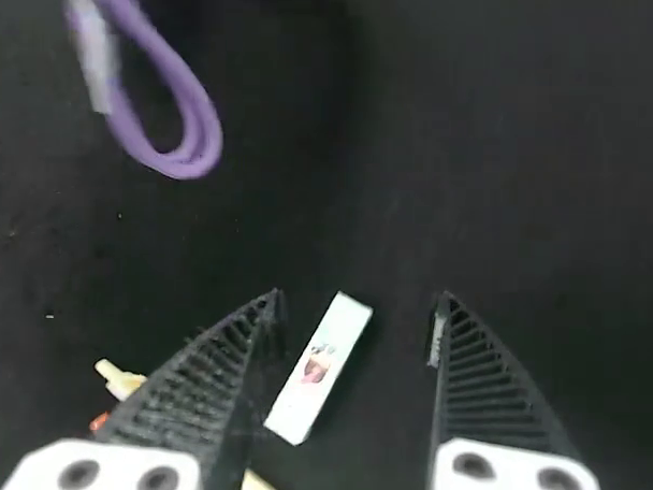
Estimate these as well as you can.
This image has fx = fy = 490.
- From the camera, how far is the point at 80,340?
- 0.23 m
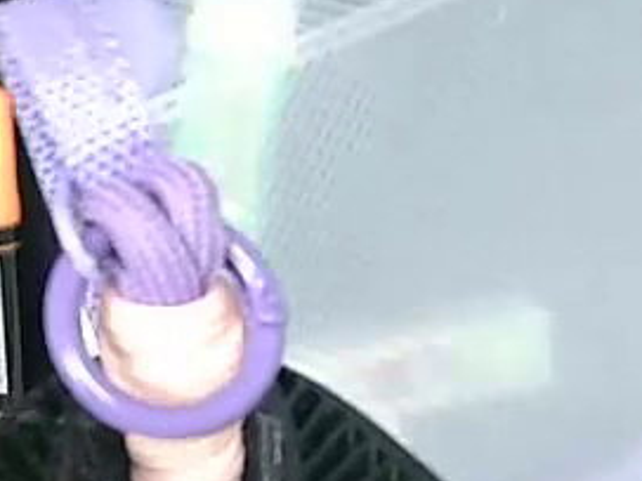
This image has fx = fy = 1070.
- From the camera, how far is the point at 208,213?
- 0.11 m
